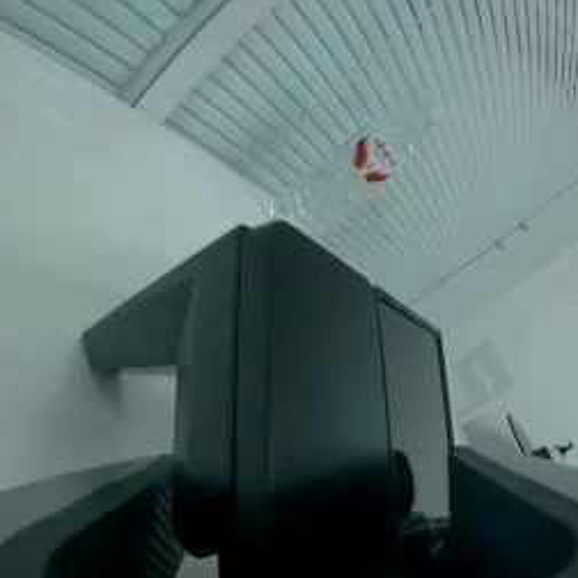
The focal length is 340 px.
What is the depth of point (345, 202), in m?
0.377
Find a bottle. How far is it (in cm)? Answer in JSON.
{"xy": [361, 170], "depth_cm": 35.4}
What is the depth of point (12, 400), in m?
0.099
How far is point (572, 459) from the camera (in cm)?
162.5
